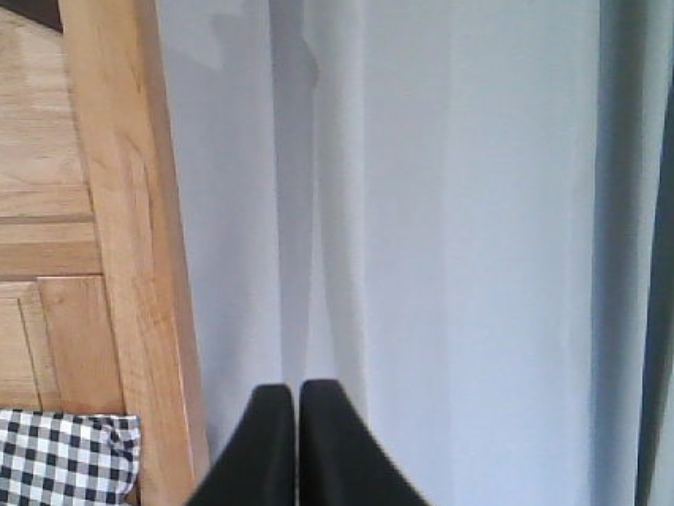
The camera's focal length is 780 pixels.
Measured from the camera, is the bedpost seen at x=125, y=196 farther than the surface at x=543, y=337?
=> no
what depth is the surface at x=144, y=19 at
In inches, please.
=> 24.4 inches
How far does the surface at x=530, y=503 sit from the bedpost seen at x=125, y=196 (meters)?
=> 0.528 meters
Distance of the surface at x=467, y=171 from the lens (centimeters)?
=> 76.6 centimeters
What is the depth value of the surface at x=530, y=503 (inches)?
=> 33.4 inches
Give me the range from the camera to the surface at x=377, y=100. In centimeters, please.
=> 71.4 centimeters
